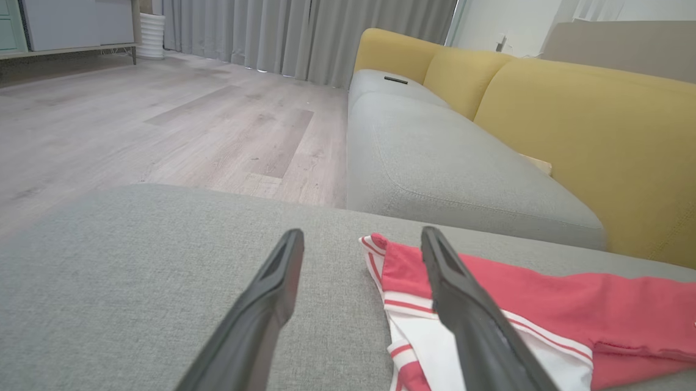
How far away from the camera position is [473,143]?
2.911 feet

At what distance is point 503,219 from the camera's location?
0.594 metres

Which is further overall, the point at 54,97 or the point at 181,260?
the point at 54,97

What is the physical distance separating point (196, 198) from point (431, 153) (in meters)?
0.537

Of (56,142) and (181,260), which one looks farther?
(56,142)

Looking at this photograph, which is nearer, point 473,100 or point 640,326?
point 640,326

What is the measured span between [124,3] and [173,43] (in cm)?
131.1

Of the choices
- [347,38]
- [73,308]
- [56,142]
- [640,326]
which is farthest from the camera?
[347,38]

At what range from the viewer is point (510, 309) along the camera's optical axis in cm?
23.4

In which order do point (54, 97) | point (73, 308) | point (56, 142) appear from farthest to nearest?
point (54, 97) > point (56, 142) > point (73, 308)

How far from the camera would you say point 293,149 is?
1557 millimetres

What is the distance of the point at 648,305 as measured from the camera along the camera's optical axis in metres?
0.277

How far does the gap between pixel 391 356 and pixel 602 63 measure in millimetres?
1578

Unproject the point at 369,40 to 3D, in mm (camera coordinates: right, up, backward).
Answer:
(184, 1343, -2632)

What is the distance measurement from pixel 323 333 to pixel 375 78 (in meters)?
1.916

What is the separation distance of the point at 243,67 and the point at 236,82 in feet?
2.939

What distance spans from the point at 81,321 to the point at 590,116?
3.684 ft

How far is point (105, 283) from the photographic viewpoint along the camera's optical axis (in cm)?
22.0

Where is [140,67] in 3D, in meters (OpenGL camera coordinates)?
(-1.637, 1.014, -2.413)

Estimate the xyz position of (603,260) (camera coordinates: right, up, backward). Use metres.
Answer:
(0.381, -0.096, -0.415)

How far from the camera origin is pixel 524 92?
118.0 centimetres

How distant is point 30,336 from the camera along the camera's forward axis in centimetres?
17.5

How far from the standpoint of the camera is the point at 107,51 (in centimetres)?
256.2
